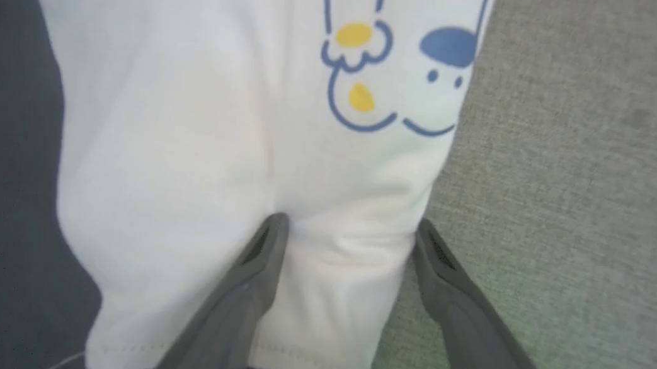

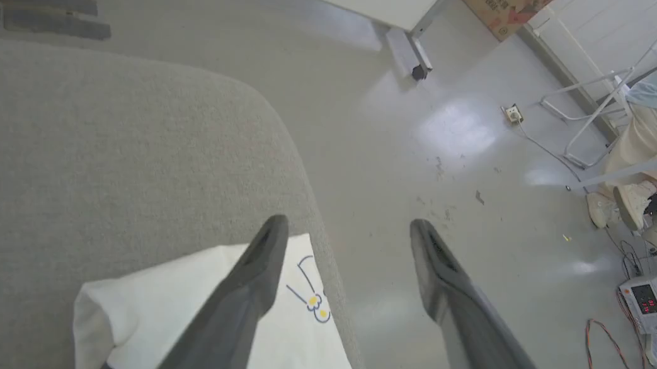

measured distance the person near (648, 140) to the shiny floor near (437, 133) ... 46.3 inches
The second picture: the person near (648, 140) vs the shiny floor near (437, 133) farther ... the person
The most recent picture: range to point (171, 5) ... 31.4 inches
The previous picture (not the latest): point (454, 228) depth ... 3.5 inches
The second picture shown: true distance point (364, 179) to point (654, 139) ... 62.6 inches
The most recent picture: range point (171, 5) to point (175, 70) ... 25.8 inches
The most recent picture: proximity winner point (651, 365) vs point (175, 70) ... point (175, 70)
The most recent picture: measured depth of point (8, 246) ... 6.8 inches
